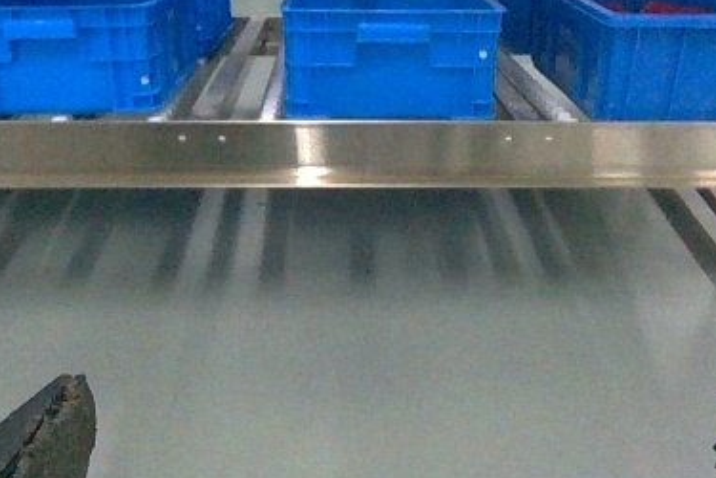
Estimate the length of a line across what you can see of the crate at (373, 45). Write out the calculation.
Actual size ≈ 30.1 cm
Endpoints: (285, 45), (497, 45)
Size in the image = 497 - 285 = 212 px
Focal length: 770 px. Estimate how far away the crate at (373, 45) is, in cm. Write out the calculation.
Depth = focal length * actual size / size in the image = 770 * 30.1 / 212 = 109.3 cm
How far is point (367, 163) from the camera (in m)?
1.112
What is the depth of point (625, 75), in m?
1.091
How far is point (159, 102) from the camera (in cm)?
121.0
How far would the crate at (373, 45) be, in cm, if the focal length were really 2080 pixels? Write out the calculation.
Depth = focal length * actual size / size in the image = 2080 * 30.1 / 212 = 295.3 cm
